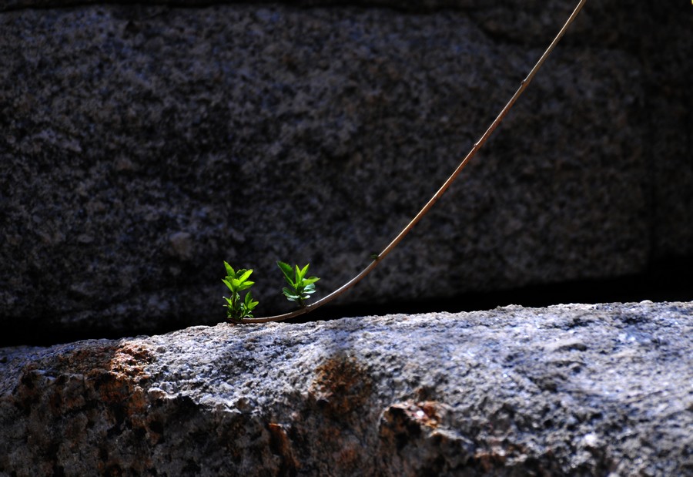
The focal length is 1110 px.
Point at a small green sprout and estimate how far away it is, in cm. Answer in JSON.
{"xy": [236, 289], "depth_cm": 99.5}
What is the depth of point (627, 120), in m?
1.38
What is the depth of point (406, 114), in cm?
125.9
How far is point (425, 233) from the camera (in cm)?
126.7
